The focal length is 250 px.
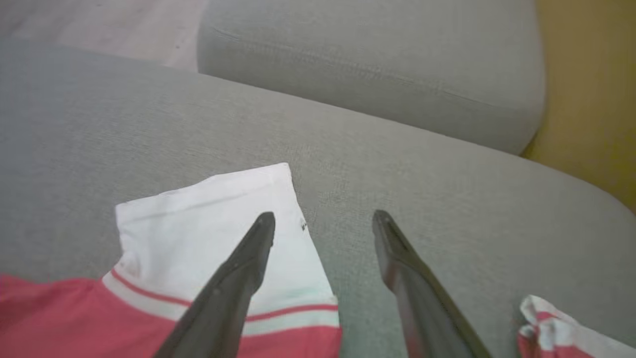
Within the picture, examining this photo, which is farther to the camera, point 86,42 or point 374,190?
point 86,42

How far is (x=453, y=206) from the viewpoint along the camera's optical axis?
208mm

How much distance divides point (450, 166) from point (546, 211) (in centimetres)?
9.4

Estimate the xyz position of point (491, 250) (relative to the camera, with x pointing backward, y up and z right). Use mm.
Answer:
(-194, -41, 139)

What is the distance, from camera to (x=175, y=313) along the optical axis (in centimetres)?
15.5

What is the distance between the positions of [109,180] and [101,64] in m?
0.157

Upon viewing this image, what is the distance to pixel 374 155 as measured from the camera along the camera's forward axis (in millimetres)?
223

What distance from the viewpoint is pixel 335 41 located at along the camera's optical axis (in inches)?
13.12

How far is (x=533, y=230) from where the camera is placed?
20.5 cm

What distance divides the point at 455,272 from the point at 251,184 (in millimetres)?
173

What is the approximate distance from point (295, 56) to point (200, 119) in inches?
7.55

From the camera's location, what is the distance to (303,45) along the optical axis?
0.339 metres

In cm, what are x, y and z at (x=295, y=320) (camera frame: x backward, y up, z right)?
(-16.2, -8.1, -1.5)

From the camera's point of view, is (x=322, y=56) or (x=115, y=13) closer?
(x=322, y=56)

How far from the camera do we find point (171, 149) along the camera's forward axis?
210 mm

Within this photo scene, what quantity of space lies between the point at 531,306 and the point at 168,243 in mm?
268

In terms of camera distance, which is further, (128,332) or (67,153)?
(67,153)

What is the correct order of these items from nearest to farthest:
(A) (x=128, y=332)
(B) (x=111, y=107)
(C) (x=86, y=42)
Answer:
(A) (x=128, y=332)
(B) (x=111, y=107)
(C) (x=86, y=42)

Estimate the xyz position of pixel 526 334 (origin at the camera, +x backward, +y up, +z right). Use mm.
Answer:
(-169, -98, 149)

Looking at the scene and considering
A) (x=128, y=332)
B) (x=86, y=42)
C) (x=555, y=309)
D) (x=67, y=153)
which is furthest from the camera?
(x=86, y=42)

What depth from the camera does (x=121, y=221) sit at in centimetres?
18.0

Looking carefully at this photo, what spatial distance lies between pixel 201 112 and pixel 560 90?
47.1cm

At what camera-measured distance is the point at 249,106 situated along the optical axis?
0.237 metres
